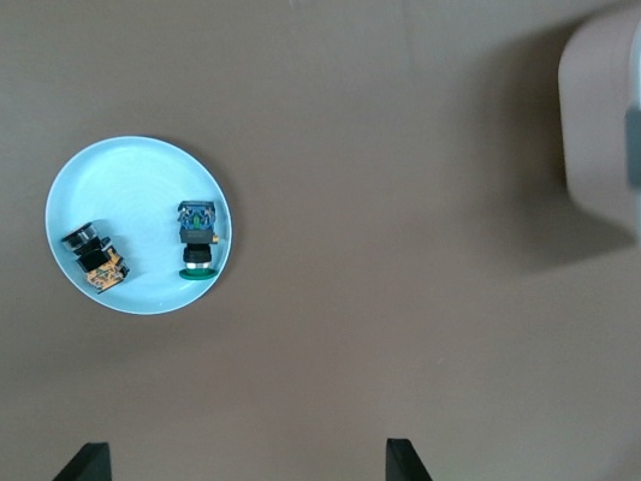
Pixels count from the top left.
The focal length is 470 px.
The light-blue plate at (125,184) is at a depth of 471 millimetres.
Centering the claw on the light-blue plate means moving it 147 millimetres to the left and 125 millimetres up.
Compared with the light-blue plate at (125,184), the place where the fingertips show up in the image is lower.
